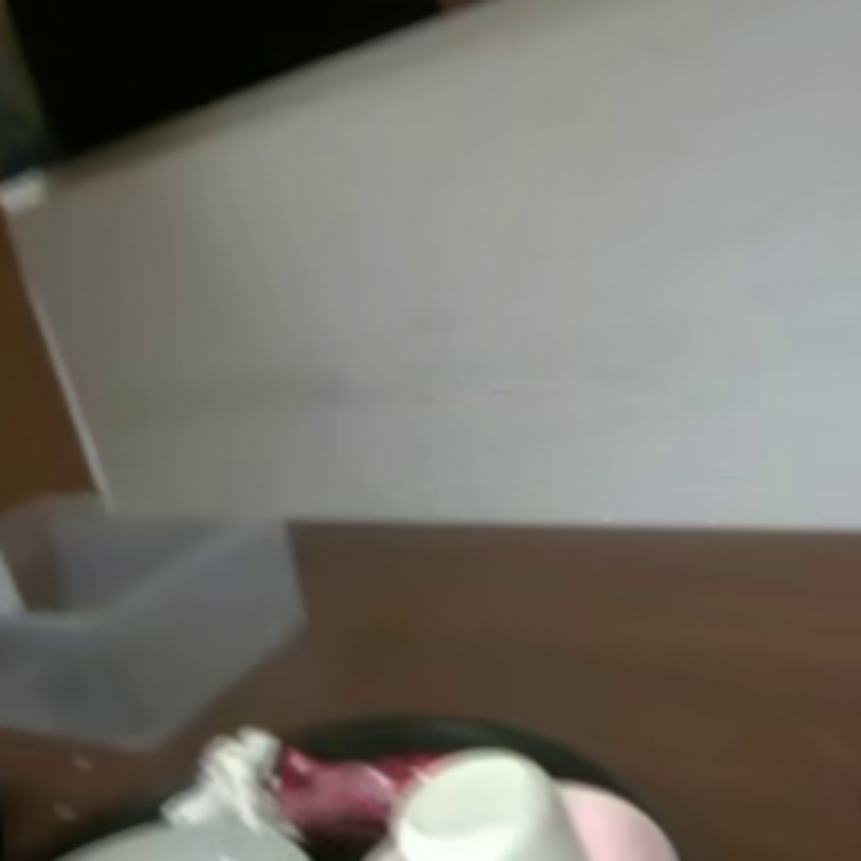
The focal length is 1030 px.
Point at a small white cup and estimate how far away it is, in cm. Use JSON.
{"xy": [484, 833], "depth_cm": 32.6}
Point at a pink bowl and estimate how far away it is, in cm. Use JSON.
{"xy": [633, 840], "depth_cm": 35.0}
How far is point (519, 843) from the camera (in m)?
0.32
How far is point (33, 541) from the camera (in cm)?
89.9
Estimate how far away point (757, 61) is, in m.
0.59
